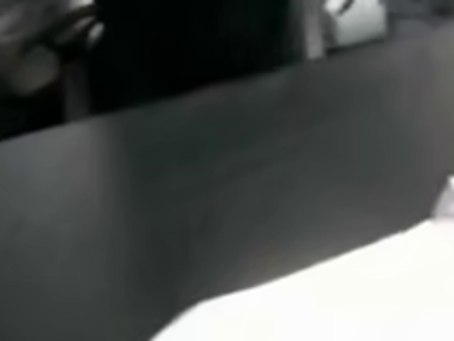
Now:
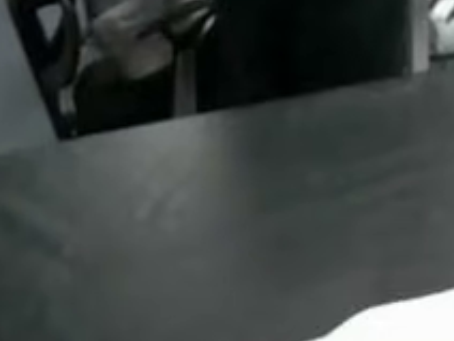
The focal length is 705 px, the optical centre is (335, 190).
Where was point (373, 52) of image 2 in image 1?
[265, 48]
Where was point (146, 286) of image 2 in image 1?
[5, 303]
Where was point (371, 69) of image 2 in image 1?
[259, 66]
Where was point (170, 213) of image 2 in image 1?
[32, 227]
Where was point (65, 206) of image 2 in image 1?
out of view
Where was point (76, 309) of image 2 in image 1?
out of view
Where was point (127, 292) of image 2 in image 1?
out of view
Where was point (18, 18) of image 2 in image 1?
out of view
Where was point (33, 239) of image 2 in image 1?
out of view
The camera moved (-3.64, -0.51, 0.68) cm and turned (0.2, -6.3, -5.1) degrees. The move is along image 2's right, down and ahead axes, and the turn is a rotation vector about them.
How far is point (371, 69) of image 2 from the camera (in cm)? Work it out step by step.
Match in image 1: (259, 66)
Lens distortion: small
With the camera's turn undone = (259, 66) rotated by (-0.2, 6.3, 5.1) degrees = (348, 66)
Disparity in x = 348 − 371 = -23 px
Pixels from centre = 348 − 335 = 13 px
Depth = (focal length × move right − pixels from centre × move ahead) ÷ disparity = (705 × (-3.64) − 13 × 0.68) ÷ (-23) = (-2566.2 − 8.84) ÷ (-23) = -2575.04 ÷ (-23) = 112.0 cm
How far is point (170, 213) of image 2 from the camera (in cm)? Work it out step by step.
Match in image 1: (32, 227)
Lens distortion: small
With the camera's turn undone = (32, 227) rotated by (-0.2, 6.3, 5.1) degrees = (118, 205)
Disparity in x = 118 − 170 = -52 px
Pixels from centre = 118 − 335 = -217 px
Depth = (focal length × move right − pixels from centre × move ahead) ÷ disparity = (705 × (-3.64) − (-217) × 0.68) ÷ (-52) = (-2566.2 − (-147.56)) ÷ (-52) = -2418.64 ÷ (-52) = 46.5 cm
